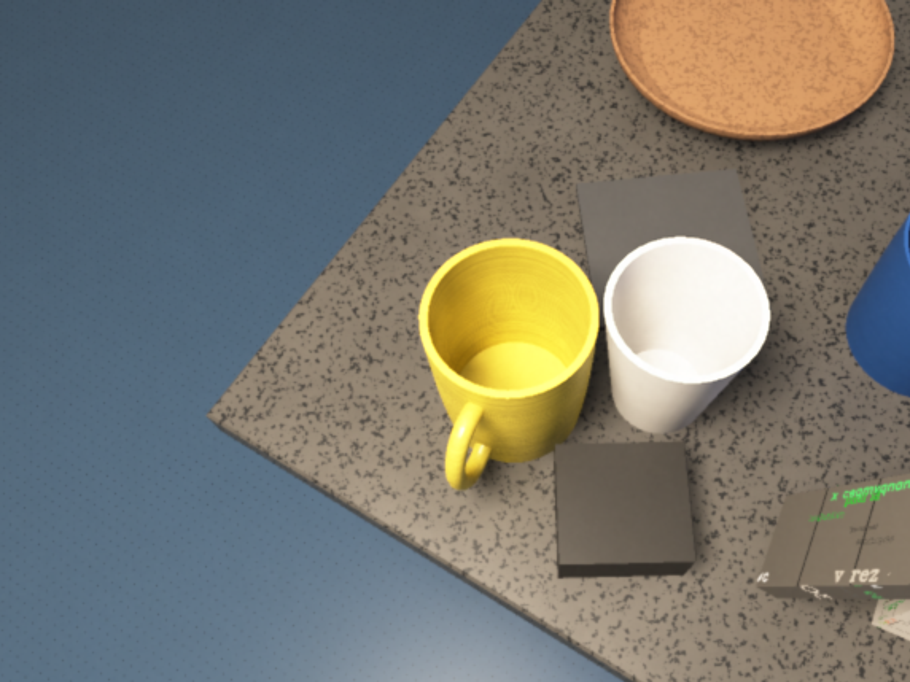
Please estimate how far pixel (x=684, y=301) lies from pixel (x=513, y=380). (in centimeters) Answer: roughly 11.1cm
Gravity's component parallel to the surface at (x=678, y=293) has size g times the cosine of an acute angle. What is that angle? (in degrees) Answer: roughly 7°
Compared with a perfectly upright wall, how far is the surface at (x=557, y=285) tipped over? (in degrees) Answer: roughly 1°
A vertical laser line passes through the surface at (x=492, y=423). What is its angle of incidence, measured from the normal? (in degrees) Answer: roughly 89°
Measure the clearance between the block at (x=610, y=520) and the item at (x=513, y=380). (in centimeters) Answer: roughly 0.5cm
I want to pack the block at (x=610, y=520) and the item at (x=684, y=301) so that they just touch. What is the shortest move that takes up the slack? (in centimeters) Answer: roughly 1.4cm
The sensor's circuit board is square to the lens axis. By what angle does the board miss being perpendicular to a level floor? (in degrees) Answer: roughly 63°
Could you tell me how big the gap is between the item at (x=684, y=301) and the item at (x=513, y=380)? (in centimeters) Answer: roughly 0.4cm
